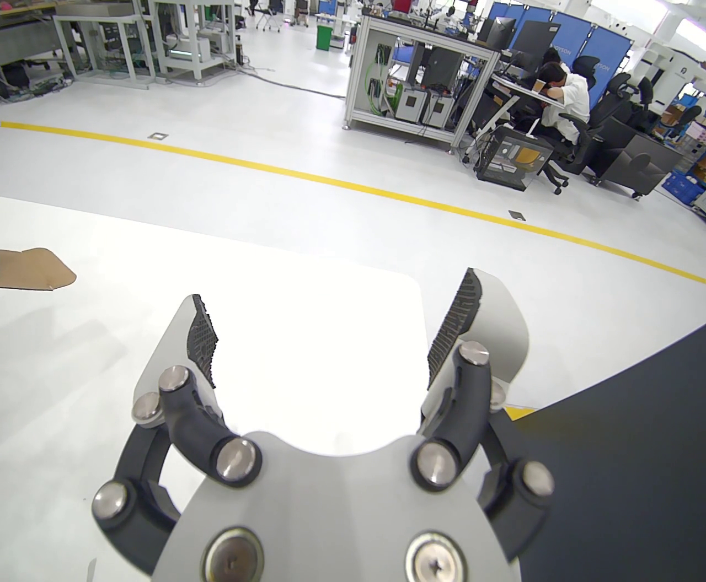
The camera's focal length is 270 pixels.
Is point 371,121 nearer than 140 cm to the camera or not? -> No
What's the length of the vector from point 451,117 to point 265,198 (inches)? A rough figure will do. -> Roughly 87 in in a straight line.
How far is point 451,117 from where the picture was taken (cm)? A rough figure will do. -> It's roughly 259 cm from the lens.
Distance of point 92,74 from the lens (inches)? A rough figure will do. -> That's 110 in.
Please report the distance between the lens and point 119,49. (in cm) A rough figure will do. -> About 316 cm from the camera.
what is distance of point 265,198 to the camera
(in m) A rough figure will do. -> Roughly 1.68 m from the viewpoint.
